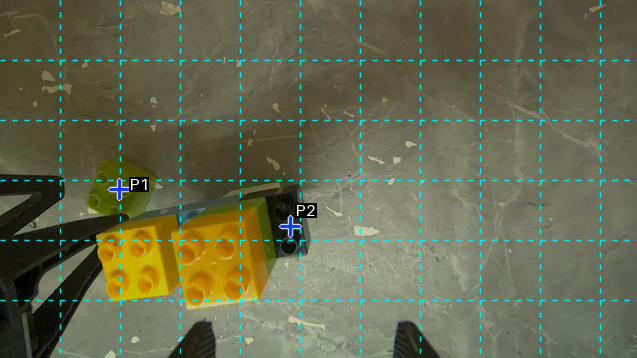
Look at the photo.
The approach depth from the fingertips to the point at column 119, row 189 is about 4.7 in.
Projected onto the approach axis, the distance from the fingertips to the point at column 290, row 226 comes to 3.1 in.
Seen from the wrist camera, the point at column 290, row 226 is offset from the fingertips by 0.2 in left.
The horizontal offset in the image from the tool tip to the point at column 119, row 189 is 4.7 in left.
